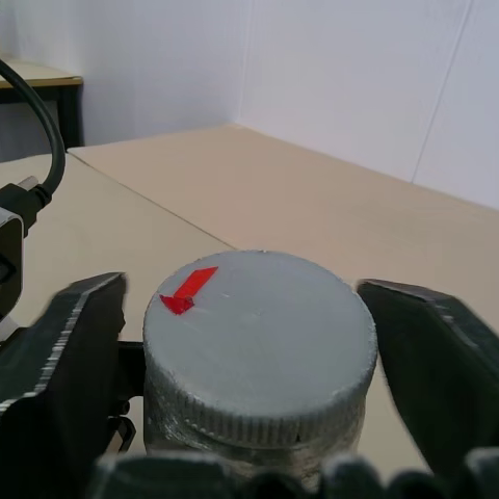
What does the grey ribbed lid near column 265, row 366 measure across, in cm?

4.3 centimeters

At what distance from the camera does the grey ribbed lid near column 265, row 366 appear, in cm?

7.1 centimeters

